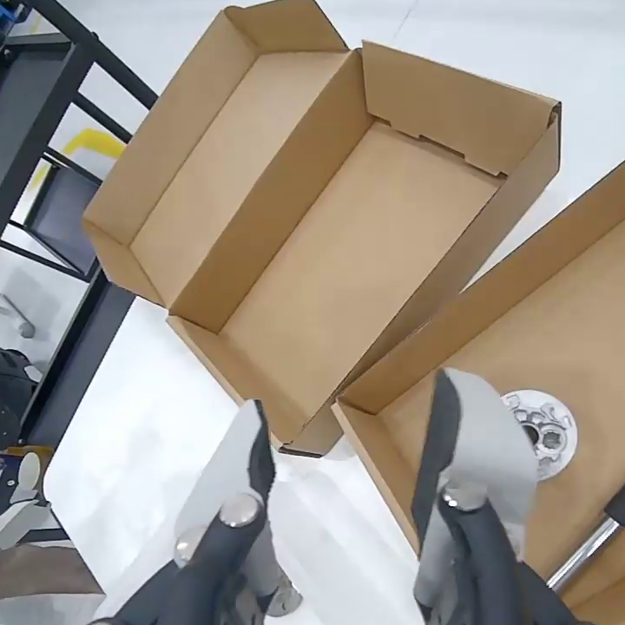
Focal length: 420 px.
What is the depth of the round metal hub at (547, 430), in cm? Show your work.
True span ≈ 5.4 cm
Opposite edges: (529, 389), (564, 467)
Span in pixels = √((564 - 529)² + (467 - 389)²) = 85 px
Depth = focal length · true span / span in pixels = 420 · 5.4 / 85 = 26.7 cm
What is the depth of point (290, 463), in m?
0.405
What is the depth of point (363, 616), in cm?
34.3
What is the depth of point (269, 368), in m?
0.433
